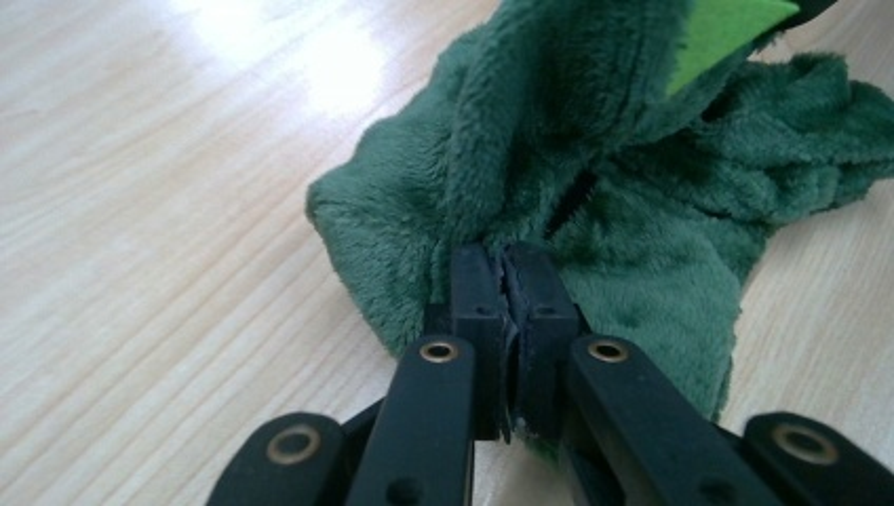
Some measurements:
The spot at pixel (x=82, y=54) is 0.0 cm above the tabletop.
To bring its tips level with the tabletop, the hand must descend 3.4 cm.
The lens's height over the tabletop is 13.6 cm.
